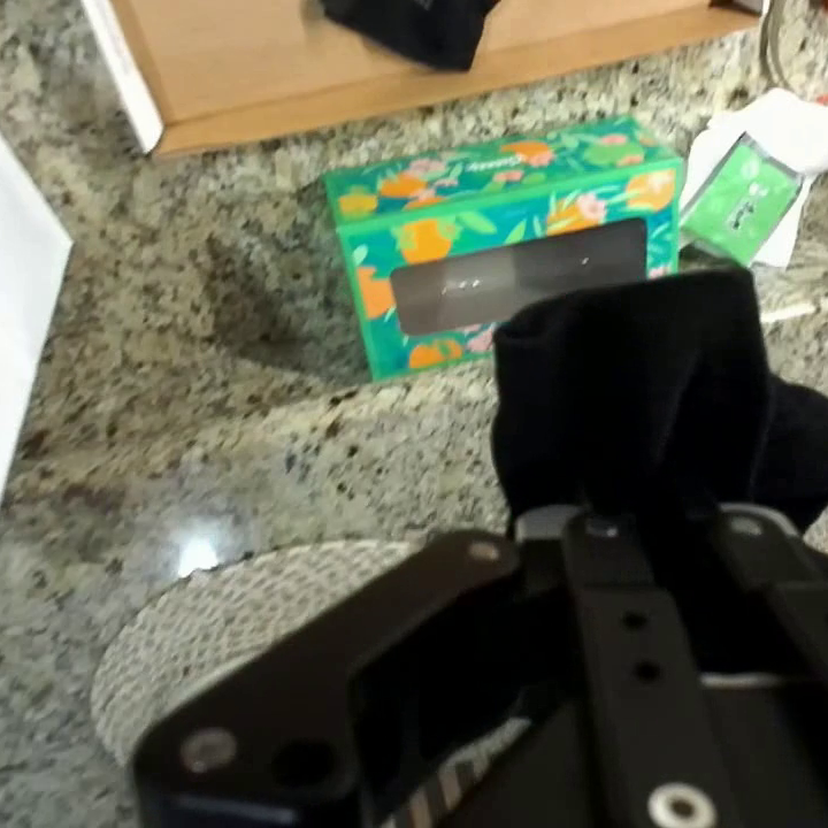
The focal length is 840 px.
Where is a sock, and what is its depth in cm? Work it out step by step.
Pixel: (635, 385)
Opposite edges: (683, 516), (686, 271)
Apparent size = √((686 - 683)² + (516 - 271)²) = 245 px
Actual size ≈ 4.1 cm
Depth = focal length × actual size / apparent size = 840 × 4.1 / 245 = 14.1 cm
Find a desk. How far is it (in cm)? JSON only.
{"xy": [163, 231], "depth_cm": 58.3}
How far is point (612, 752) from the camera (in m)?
0.075
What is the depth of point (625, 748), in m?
0.075
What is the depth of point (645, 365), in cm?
14.1
